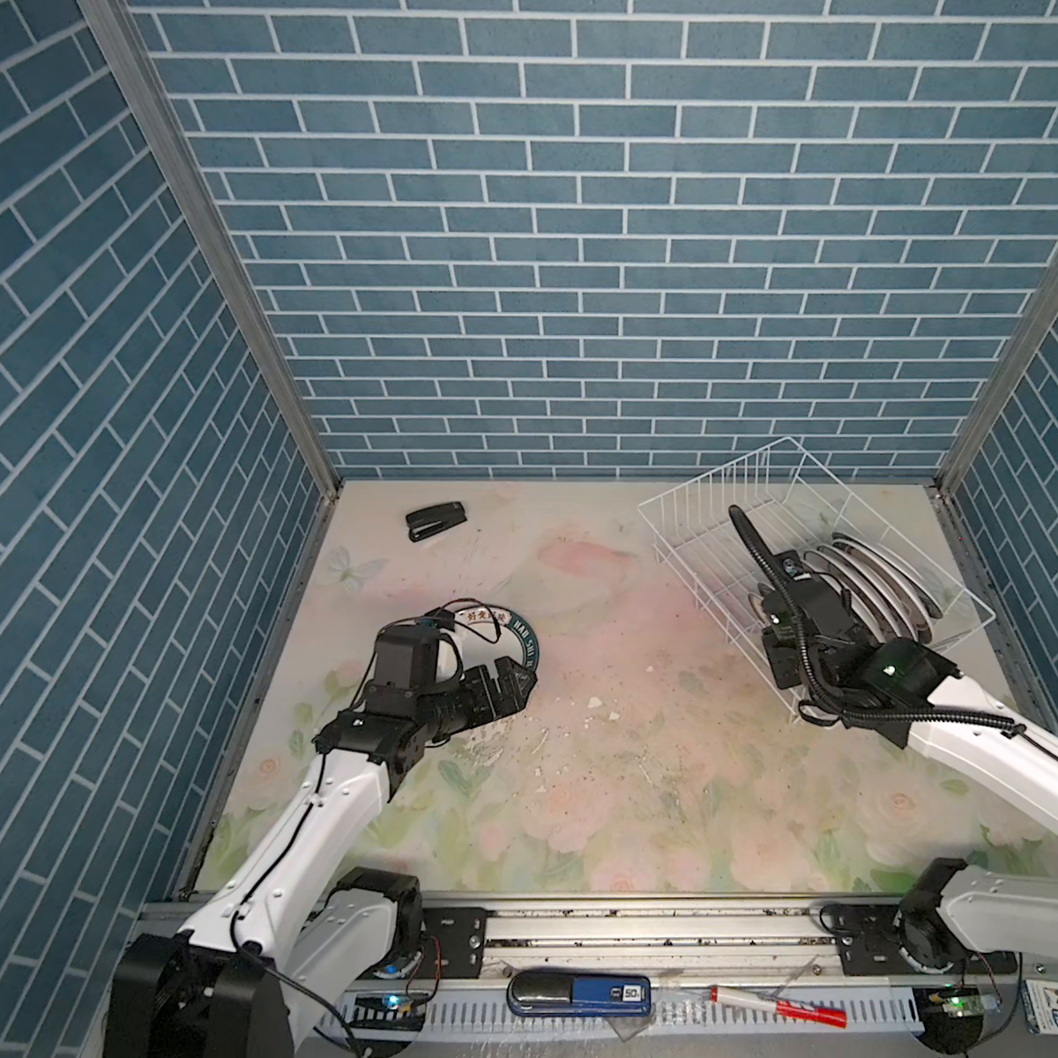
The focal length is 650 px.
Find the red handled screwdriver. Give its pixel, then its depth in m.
(792, 1011), 0.706 m
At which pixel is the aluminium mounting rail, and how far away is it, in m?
(629, 972), 0.745 m
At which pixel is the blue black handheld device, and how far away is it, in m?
(535, 991), 0.671 m
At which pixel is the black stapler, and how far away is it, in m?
(421, 523), 1.130 m
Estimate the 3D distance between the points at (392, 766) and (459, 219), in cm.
71.4
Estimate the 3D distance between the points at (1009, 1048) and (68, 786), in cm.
102.5
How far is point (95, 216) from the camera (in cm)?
70.3
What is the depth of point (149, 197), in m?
0.794
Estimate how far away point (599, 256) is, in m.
0.933
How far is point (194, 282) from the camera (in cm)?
88.3
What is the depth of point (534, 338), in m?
1.037
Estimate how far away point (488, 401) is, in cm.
113.5
